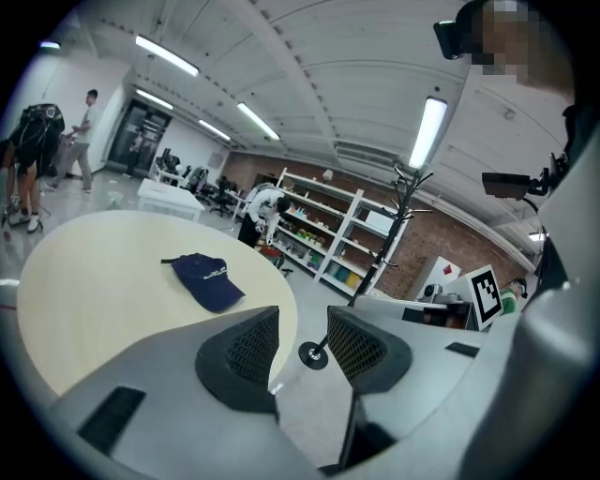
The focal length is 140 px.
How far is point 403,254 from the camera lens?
262.0 centimetres

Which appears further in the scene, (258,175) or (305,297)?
(258,175)

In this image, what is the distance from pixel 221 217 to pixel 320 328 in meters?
3.950

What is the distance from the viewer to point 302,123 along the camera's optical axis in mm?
2580

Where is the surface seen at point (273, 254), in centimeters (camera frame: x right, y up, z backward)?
(-41.9, -24.7, -199.2)

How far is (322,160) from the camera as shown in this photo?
3.581m

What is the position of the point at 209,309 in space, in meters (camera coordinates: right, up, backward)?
(-0.239, -0.187, -0.303)

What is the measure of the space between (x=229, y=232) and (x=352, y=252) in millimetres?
2887

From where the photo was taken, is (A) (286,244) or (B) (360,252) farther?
(A) (286,244)

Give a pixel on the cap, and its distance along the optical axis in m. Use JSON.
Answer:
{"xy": [206, 278], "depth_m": 0.341}

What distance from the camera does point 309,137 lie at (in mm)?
2642

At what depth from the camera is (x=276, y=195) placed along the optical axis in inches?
77.86

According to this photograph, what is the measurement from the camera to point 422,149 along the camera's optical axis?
1271mm

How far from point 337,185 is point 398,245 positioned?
1.998m

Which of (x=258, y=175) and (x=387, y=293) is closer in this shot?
(x=387, y=293)

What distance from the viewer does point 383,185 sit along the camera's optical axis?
9.229 ft

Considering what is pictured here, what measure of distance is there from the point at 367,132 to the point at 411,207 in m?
1.788

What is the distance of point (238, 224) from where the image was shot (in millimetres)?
3994
